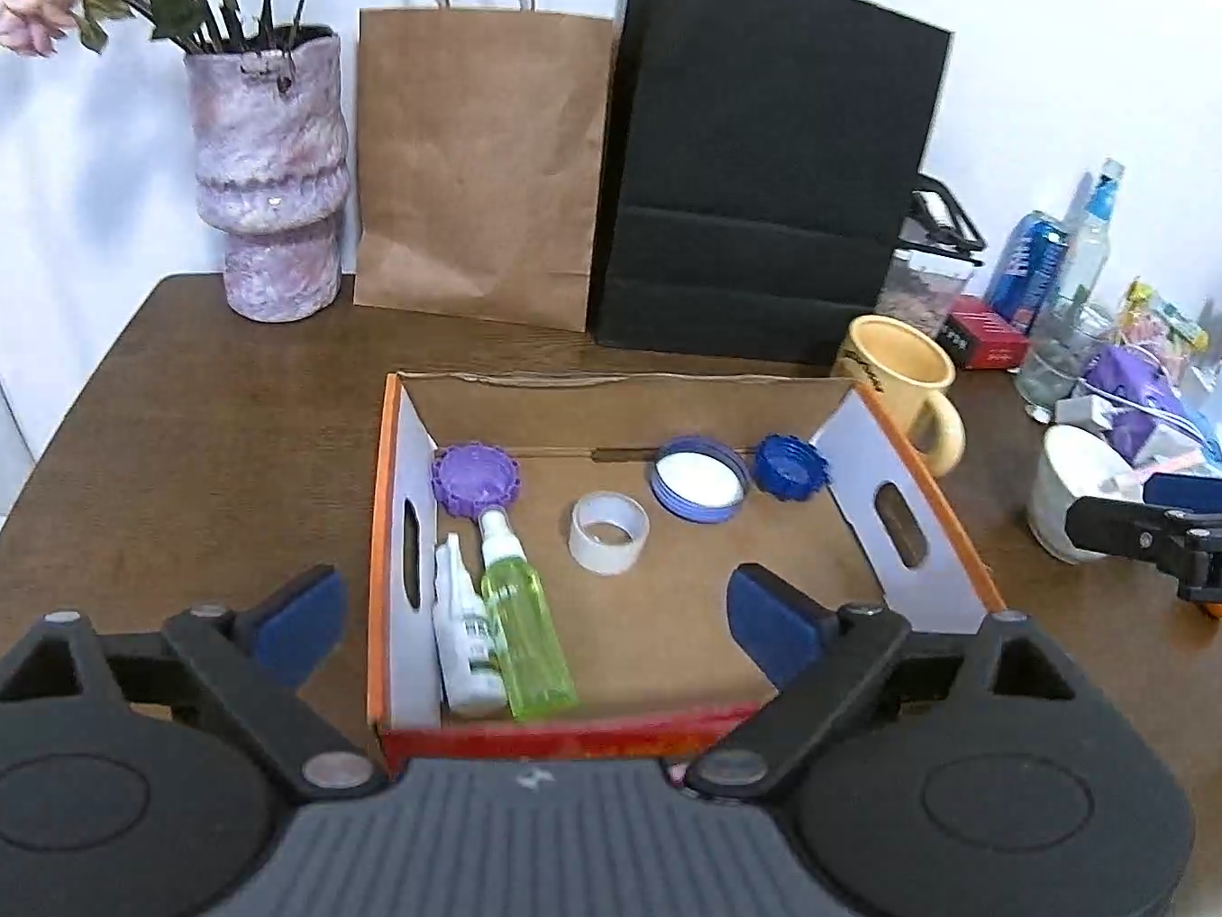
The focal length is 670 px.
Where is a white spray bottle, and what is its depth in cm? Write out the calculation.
Pixel: (463, 641)
Endpoints: (434, 633), (487, 620)
Apparent size = sqrt((487 - 434)**2 + (633 - 620)**2) = 55 px
Physical size ~ 2.7 cm
Depth = focal length * physical size / apparent size = 670 * 2.7 / 55 = 32.9 cm
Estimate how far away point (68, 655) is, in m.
0.07
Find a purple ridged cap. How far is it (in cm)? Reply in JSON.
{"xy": [477, 479], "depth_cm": 40.6}
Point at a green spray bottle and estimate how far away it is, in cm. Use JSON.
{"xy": [524, 628], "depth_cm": 32.6}
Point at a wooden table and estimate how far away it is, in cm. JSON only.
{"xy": [182, 420], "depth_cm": 44.8}
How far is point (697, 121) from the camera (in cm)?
45.6
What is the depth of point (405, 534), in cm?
33.5
